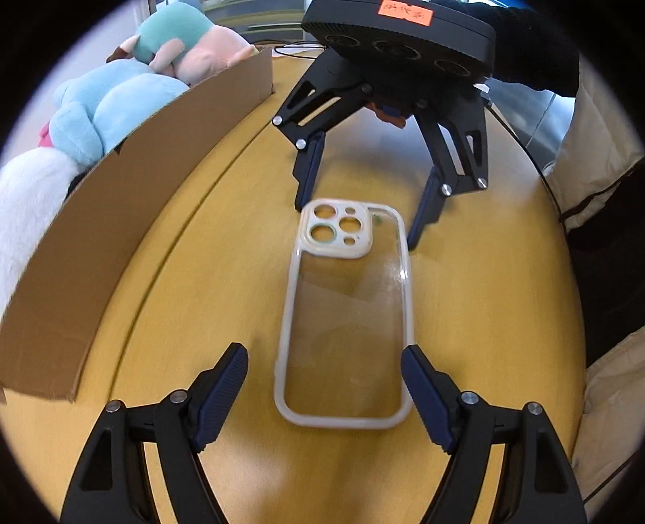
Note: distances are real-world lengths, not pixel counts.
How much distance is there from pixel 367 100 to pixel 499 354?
219 millimetres

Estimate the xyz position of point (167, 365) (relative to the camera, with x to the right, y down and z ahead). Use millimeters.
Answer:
(-112, 62, 144)

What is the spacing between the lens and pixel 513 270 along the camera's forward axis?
0.193m

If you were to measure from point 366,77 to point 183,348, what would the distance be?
0.227m

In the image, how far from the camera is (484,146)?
14.0cm

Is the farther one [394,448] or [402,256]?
[402,256]

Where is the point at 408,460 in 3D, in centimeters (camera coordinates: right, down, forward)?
(5.6, 12.0, 12.4)

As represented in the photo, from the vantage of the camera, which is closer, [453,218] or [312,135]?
[312,135]

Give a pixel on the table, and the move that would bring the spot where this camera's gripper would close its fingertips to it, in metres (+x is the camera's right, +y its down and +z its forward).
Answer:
(484,323), offset (0.130, 0.002, 0.039)

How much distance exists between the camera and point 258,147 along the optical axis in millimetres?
244

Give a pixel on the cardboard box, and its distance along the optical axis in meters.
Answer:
(133,210), 0.162 meters

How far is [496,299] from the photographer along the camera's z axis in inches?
7.04

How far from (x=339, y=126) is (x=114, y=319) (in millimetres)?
324

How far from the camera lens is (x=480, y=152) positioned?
14.4 cm

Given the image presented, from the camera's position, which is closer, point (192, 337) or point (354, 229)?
point (192, 337)

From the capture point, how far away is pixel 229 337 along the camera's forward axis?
157mm

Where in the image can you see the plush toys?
[109, 109]

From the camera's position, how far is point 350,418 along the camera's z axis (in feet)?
0.442

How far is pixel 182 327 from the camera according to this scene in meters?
0.157

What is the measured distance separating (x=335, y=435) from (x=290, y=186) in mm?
206
